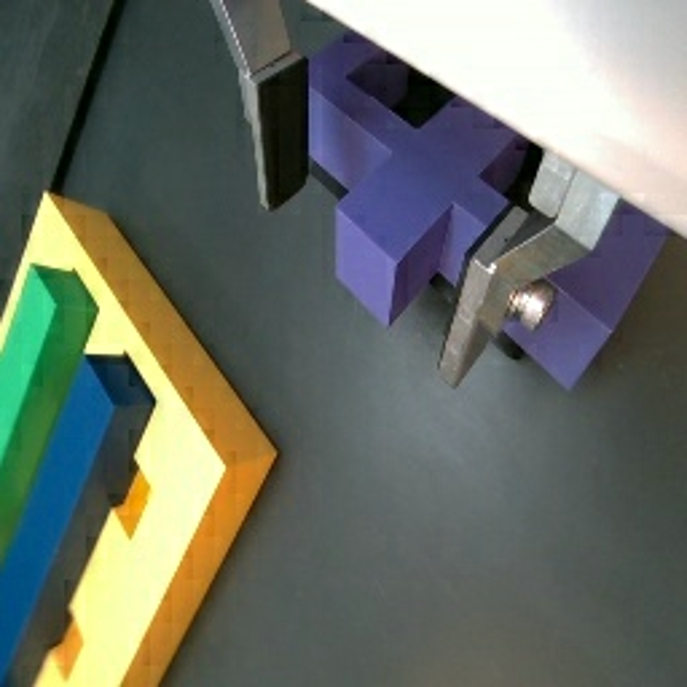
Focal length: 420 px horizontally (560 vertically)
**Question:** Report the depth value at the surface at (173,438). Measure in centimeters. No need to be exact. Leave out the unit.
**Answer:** 25

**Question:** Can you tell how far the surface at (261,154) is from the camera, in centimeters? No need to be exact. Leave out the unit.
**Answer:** 16

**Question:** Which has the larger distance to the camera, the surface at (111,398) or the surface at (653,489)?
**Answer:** surface at (111,398)

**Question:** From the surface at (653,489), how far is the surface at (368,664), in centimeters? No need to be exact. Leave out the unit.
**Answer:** 16

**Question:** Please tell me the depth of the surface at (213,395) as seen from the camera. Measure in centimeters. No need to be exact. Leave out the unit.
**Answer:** 27

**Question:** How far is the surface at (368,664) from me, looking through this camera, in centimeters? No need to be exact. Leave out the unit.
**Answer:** 25

